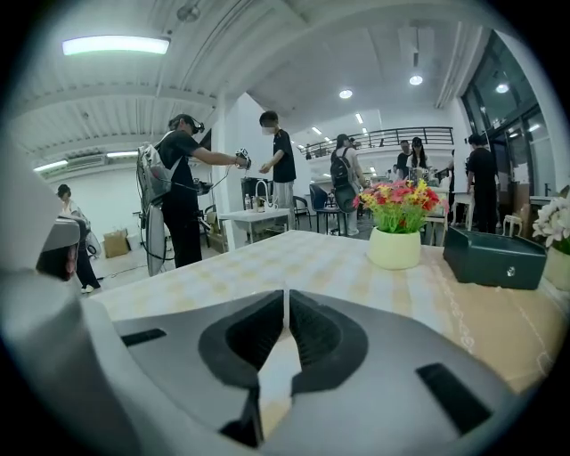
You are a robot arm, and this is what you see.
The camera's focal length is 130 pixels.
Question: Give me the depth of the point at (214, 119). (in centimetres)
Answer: around 210.3 centimetres

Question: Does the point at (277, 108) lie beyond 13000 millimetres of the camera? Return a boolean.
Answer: false

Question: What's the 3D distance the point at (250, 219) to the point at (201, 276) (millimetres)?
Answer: around 786 millimetres

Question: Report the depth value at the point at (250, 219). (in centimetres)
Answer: around 102.6 centimetres

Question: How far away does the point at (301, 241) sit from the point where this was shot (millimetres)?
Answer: around 458 millimetres

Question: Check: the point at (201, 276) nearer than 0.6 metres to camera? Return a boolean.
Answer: true

